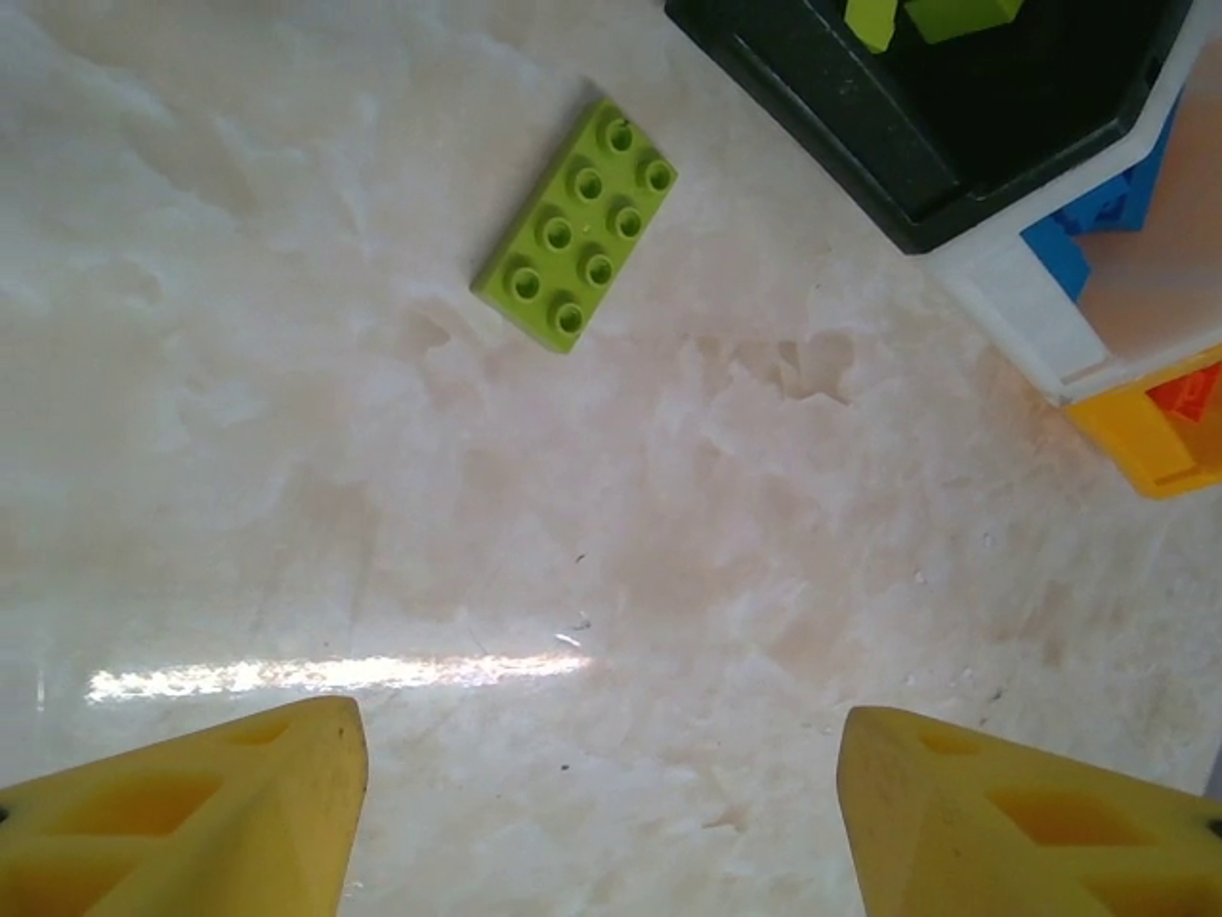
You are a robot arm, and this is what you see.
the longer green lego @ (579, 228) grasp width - 3.2 centimetres
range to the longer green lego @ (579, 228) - 20.6 centimetres
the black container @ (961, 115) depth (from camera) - 24.6 centimetres
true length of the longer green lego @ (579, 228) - 6.4 centimetres
